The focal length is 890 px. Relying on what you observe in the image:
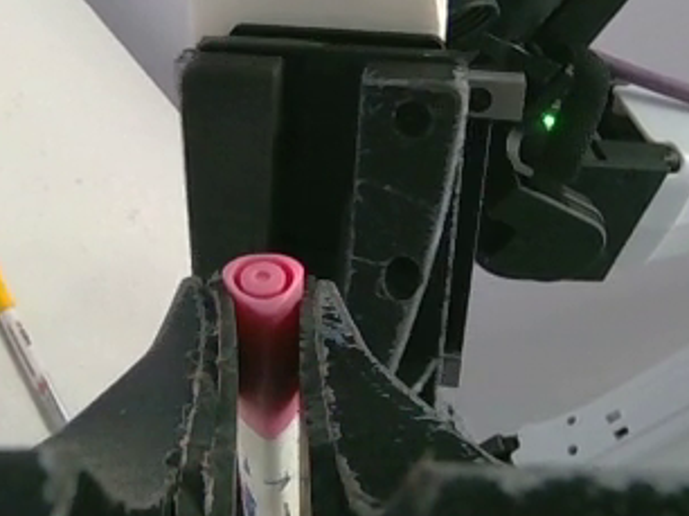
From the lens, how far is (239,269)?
0.13 m

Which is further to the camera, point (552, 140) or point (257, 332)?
point (552, 140)

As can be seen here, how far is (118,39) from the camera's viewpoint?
0.82m

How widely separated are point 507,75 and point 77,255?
409mm

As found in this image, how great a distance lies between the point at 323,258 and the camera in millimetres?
198

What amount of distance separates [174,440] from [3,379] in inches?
15.96

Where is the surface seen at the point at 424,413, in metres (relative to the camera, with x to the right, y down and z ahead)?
(0.008, 0.015, 0.091)

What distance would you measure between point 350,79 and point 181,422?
0.379 ft

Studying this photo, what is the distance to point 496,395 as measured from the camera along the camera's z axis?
882 millimetres

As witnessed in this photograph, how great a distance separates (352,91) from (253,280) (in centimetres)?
7.1

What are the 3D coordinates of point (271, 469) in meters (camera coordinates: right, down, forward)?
(-0.013, 0.036, 0.154)

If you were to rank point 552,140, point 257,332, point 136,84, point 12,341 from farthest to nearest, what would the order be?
point 136,84, point 12,341, point 552,140, point 257,332

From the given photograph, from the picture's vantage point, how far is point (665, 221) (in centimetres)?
32.9

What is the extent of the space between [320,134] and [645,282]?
68.0 centimetres

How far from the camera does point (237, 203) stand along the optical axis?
0.19 metres

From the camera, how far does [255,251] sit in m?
0.19

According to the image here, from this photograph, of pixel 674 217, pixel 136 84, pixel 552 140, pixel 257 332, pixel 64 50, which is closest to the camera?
pixel 257 332

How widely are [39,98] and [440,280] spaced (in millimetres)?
503

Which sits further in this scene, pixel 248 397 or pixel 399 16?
pixel 399 16

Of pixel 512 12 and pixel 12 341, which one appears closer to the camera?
pixel 512 12

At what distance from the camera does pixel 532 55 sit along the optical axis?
0.27 metres

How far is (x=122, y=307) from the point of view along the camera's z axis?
566 millimetres

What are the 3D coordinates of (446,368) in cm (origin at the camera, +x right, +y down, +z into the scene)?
(2.7, 2.9, 24.1)
